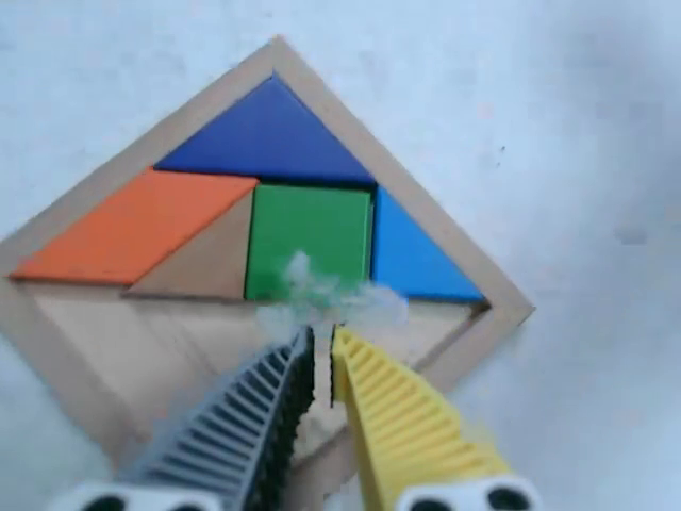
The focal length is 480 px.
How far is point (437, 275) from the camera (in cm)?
15.4
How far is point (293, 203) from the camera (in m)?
0.153
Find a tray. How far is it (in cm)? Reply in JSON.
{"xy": [448, 225], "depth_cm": 15.6}
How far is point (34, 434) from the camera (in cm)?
14.4
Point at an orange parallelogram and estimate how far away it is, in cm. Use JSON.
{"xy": [138, 225], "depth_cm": 15.0}
